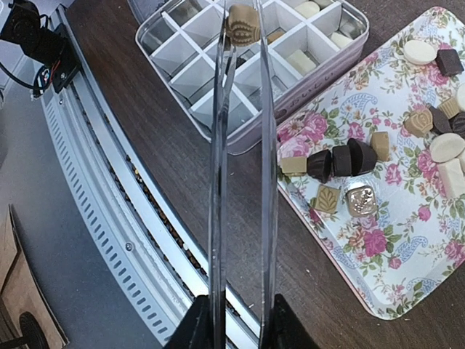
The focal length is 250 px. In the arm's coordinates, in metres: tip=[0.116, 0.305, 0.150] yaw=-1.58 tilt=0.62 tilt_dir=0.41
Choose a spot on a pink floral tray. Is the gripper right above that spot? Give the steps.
Pink floral tray: at (393, 256)
Where the gripper would land: (239, 304)
Offset right in the picture ~ 0.110 m
Offset up in the picture ~ -0.012 m (measured parallel to the ground, though from here the point appears above the landing spot)
Picture right, in the arm's axes = (cos(yaw), sin(yaw)) = (cos(-1.58), sin(-1.58)) = (-0.009, -1.000)
Picture up, in the arm's axes = (-sin(yaw), cos(yaw)) = (1.000, -0.009)
Move = offset right * picture right + offset up * picture up = 0.110 * (-0.009, -1.000) + (-0.012) * (1.000, -0.009) = (-0.013, -0.110) m
Goal = tip + move = (0.116, 0.305) + (-0.013, -0.110) = (0.103, 0.195) m
Length of the move = sqrt((-0.013)**2 + (-0.110)**2) = 0.111 m
Lined up (within 0.02 m)? 0.111 >= 0.02, so no
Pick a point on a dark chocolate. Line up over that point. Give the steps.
Dark chocolate: at (364, 156)
Where the gripper would land: (239, 304)
Offset right in the picture ~ 0.076 m
Offset up in the picture ~ 0.077 m
Picture right, in the arm's axes = (cos(yaw), sin(yaw)) = (cos(-1.58), sin(-1.58)) = (-0.009, -1.000)
Picture up, in the arm's axes = (-sin(yaw), cos(yaw)) = (1.000, -0.009)
Move = offset right * picture right + offset up * picture up = 0.076 * (-0.009, -1.000) + 0.077 * (1.000, -0.009) = (0.076, -0.077) m
Goal = tip + move = (0.116, 0.305) + (0.076, -0.077) = (0.192, 0.228) m
Length of the move = sqrt(0.076**2 + (-0.077)**2) = 0.108 m
Lined up before moving (within 0.02 m)? 0.108 >= 0.02, so no
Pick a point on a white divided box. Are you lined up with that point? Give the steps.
White divided box: at (178, 38)
Where the gripper would land: (239, 304)
Offset right in the picture ~ -0.085 m
Offset up in the picture ~ 0.213 m
Picture right, in the arm's axes = (cos(yaw), sin(yaw)) = (cos(-1.58), sin(-1.58)) = (-0.009, -1.000)
Picture up, in the arm's axes = (-sin(yaw), cos(yaw)) = (1.000, -0.009)
Move = offset right * picture right + offset up * picture up = -0.085 * (-0.009, -1.000) + 0.213 * (1.000, -0.009) = (0.214, 0.083) m
Goal = tip + move = (0.116, 0.305) + (0.214, 0.083) = (0.330, 0.388) m
Length of the move = sqrt(0.214**2 + 0.083**2) = 0.230 m
Lined up (within 0.02 m)? 0.230 >= 0.02, so no
